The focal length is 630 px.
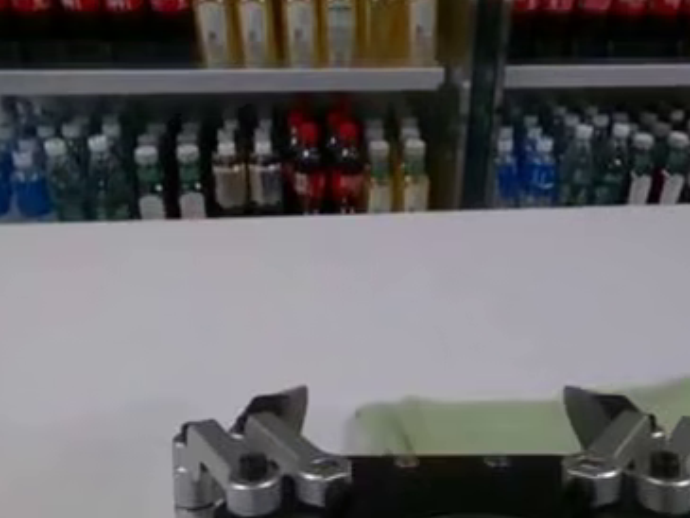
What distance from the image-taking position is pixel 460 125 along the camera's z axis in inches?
43.25

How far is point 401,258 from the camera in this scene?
427mm

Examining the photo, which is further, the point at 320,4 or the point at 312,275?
the point at 320,4

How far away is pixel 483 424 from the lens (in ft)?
0.981

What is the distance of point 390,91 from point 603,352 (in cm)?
112.1

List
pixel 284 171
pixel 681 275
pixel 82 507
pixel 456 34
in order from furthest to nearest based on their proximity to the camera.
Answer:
pixel 284 171 → pixel 456 34 → pixel 681 275 → pixel 82 507

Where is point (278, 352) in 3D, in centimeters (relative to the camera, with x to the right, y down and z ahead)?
(-3.5, 5.1, 34.6)

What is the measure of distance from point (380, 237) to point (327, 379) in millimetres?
149

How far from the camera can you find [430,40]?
43.91 inches

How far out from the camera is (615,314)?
372mm

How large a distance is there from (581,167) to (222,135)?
0.727 meters

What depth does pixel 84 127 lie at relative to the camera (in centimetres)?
125.4

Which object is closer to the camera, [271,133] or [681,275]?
[681,275]

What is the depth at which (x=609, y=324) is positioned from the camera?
36.5 centimetres

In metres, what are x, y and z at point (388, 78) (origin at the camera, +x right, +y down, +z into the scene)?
(0.080, -0.325, 1.117)

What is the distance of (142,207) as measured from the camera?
1217 mm

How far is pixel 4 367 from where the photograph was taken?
0.338 m

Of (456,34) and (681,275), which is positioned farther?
(456,34)

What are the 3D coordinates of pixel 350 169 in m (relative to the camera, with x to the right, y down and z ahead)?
(0.014, -0.173, 1.207)

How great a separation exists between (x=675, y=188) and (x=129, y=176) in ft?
3.664

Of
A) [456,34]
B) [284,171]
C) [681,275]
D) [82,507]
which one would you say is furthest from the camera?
[284,171]

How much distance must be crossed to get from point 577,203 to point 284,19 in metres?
0.699

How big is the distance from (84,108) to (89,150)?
222 mm
